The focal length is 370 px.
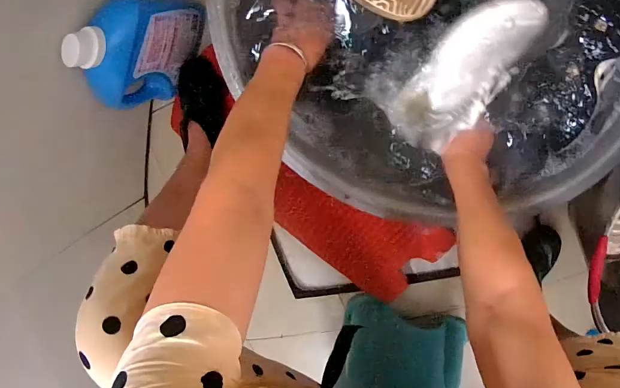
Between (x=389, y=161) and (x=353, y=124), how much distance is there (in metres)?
0.07

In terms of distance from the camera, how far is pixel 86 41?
41.0 centimetres

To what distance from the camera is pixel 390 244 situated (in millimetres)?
696

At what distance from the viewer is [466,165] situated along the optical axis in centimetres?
42.9

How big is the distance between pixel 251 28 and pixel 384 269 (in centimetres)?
51.2

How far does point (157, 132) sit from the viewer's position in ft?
2.57

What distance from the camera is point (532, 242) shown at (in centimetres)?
60.0

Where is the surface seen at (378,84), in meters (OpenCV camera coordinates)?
(0.086, -0.139, 0.449)

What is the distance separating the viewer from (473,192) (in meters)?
0.41

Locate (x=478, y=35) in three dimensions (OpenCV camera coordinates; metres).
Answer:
(0.198, -0.192, 0.379)

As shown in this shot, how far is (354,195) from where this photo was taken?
1.702 ft

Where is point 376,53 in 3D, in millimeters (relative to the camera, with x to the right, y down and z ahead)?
(87, -192, 471)

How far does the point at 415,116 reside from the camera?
0.49m

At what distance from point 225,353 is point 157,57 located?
19.73 inches

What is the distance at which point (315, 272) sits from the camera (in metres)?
0.81
